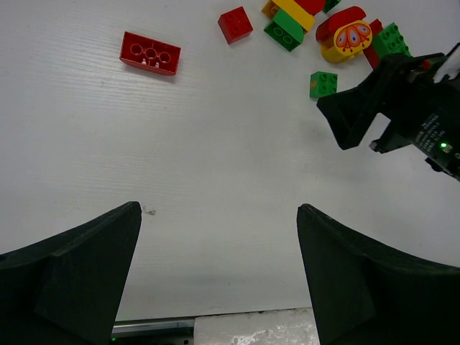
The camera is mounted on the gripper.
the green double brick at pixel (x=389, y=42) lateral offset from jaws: right by 0.224 m
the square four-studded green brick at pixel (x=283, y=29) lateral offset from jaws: right by 0.074 m
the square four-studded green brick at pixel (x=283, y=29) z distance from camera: 0.345 m
